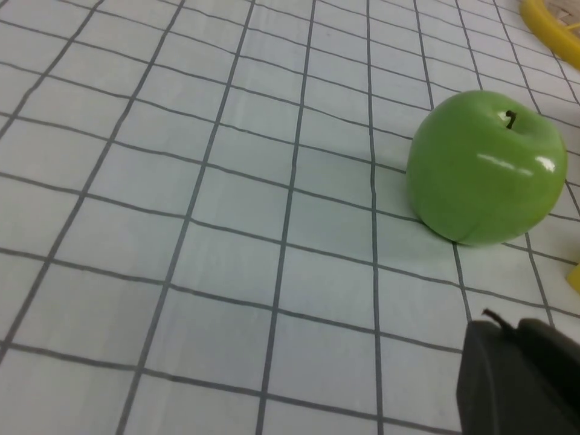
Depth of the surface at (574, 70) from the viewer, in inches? 20.0 in
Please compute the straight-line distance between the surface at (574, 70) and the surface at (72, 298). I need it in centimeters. 48.5 cm
